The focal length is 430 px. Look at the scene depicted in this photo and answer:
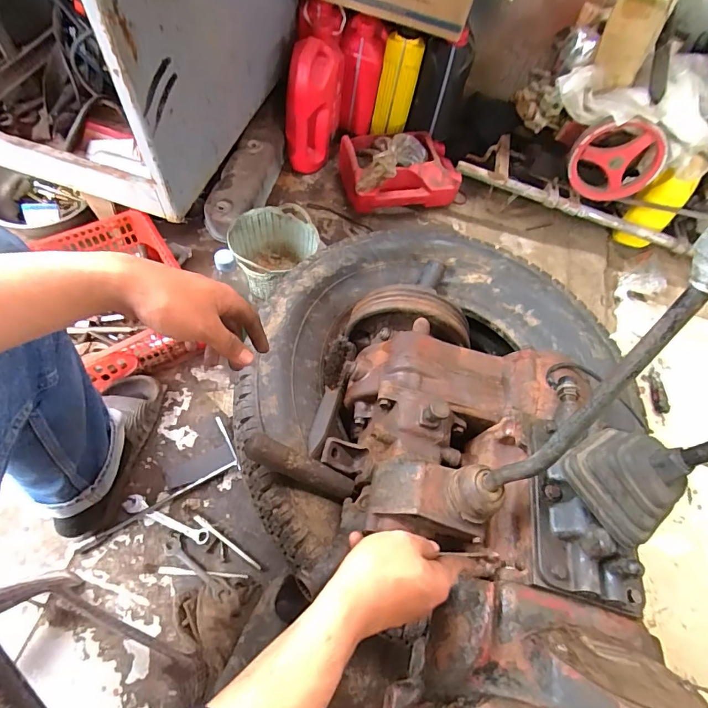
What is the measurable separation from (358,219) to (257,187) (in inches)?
9.82

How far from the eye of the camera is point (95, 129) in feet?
2.622

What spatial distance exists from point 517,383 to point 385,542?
34.1cm

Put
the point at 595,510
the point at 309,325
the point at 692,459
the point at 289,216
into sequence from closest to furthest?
the point at 692,459 → the point at 595,510 → the point at 309,325 → the point at 289,216

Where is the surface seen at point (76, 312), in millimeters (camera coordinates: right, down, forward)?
(-218, -32, 339)

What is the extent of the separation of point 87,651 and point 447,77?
47.90 inches

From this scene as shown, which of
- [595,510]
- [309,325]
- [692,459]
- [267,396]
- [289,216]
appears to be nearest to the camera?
[692,459]

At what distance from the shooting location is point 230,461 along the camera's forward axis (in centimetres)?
78.0

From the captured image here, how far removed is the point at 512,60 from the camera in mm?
1029

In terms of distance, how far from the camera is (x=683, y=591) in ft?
2.521

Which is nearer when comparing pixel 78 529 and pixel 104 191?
pixel 78 529

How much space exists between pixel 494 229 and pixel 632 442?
0.745 metres

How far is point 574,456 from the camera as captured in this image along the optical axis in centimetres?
46.4

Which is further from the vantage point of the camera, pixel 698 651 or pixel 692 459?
pixel 698 651

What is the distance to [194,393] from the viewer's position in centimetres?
83.1

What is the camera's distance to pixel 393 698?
16.67 inches

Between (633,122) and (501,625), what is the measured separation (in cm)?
87.5

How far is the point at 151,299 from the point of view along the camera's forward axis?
351 mm

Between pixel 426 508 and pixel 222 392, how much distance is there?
1.620 feet

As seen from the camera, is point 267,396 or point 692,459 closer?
point 692,459

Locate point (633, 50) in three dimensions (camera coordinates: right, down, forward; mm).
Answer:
(493, -536, 760)

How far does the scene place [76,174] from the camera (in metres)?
0.738

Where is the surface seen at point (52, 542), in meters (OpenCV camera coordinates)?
(-0.476, 0.297, 0.680)
